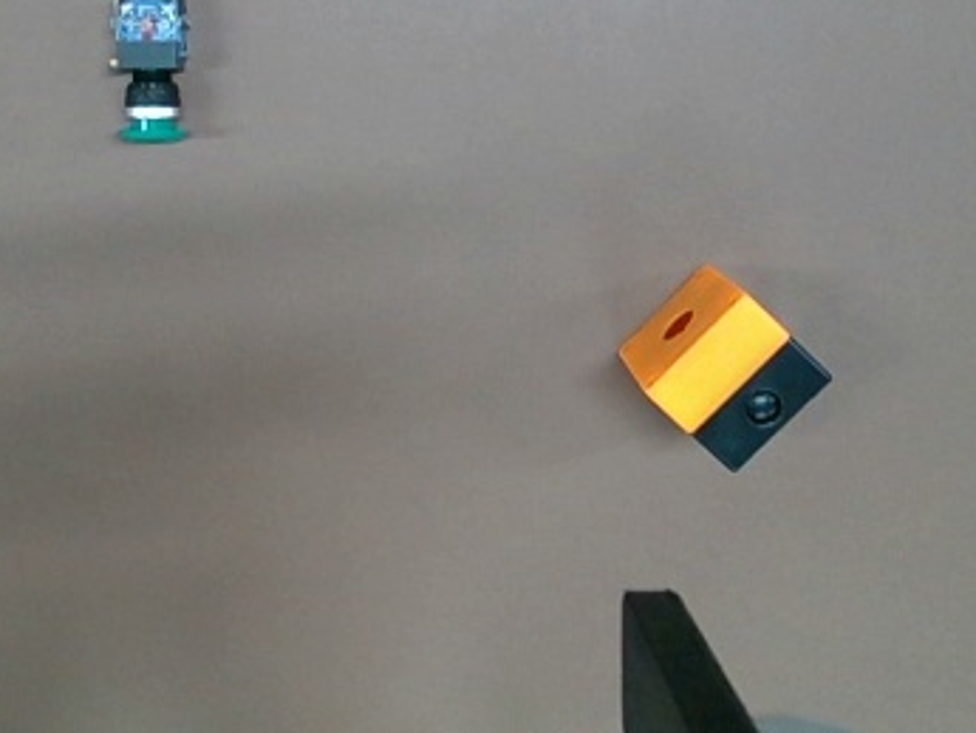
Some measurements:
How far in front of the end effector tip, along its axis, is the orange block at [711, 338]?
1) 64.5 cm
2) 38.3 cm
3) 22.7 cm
2
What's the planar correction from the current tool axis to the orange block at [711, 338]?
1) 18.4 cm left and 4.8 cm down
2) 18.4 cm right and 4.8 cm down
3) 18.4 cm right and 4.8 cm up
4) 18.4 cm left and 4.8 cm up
2
